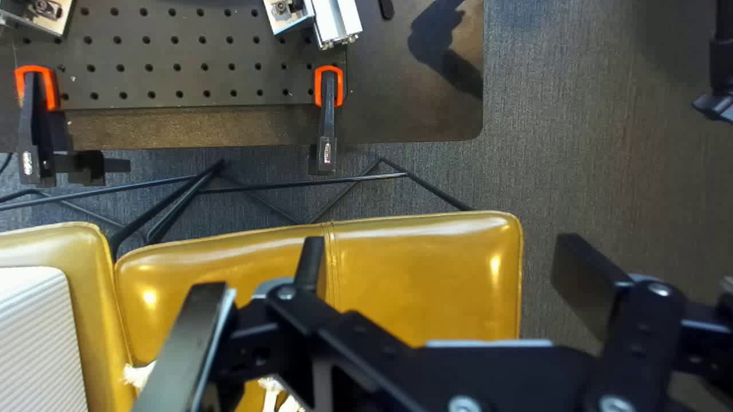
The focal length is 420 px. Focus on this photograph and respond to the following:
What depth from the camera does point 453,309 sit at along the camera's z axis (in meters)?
0.504

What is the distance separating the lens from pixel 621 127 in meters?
1.359

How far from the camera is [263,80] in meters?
0.421

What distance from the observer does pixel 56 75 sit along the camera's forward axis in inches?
15.34

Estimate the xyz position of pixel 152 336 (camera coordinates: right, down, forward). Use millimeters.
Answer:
(-228, 138, 449)

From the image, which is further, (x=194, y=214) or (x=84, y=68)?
(x=194, y=214)

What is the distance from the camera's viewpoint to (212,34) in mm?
408

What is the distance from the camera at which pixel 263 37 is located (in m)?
0.417

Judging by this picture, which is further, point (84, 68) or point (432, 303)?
point (432, 303)

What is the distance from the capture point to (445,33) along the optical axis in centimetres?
45.7

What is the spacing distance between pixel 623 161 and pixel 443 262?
3.863ft

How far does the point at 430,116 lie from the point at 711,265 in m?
1.561

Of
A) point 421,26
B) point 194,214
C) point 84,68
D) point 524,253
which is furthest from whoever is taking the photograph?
point 524,253

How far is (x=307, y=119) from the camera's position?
443 millimetres

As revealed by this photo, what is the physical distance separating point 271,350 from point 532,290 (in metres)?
1.419

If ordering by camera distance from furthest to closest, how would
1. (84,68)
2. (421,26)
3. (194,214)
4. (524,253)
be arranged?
(524,253), (194,214), (421,26), (84,68)

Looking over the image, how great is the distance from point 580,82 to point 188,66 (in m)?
1.270

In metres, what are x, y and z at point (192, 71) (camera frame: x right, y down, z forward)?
(-0.169, -0.132, 0.409)

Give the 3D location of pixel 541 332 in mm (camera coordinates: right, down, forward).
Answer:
(588, 421, 1409)

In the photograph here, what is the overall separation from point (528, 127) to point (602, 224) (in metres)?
0.424

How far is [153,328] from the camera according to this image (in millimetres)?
448

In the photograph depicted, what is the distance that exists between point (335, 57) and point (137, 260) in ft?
0.966

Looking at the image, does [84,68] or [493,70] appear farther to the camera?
[493,70]
